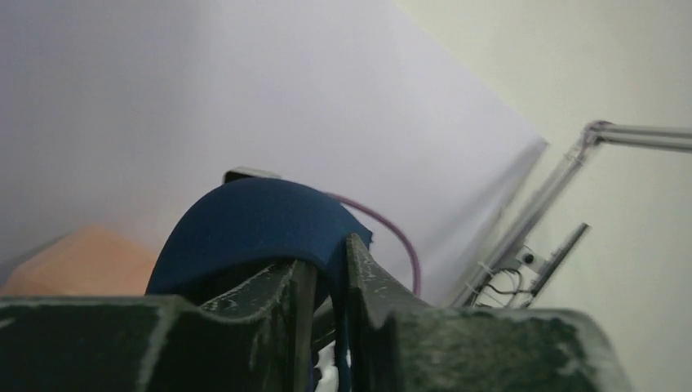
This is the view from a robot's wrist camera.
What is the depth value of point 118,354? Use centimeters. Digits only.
3.1
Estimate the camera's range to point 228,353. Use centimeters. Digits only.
4.9
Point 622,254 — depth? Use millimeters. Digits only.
1128
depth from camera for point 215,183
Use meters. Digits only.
0.683
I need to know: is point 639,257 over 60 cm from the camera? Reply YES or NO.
YES.
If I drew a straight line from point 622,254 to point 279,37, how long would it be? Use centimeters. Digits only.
122.4
